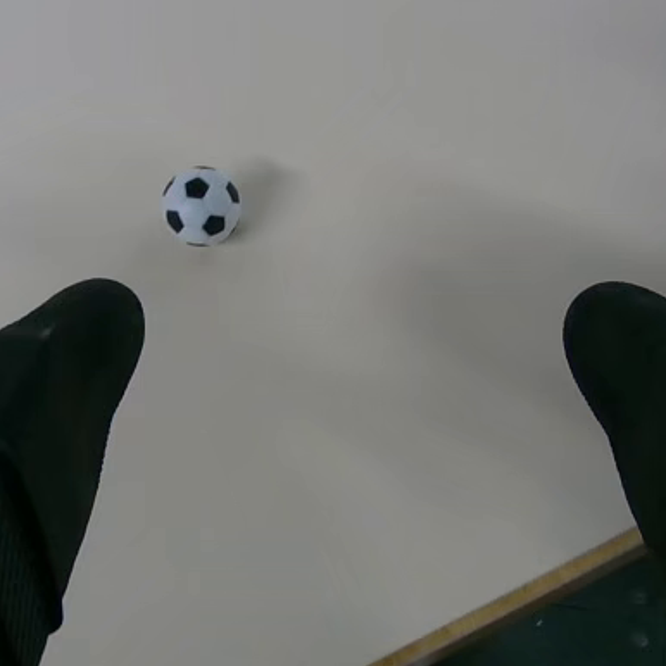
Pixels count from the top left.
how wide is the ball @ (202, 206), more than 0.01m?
yes
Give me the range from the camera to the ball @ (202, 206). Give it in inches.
around 7.8in
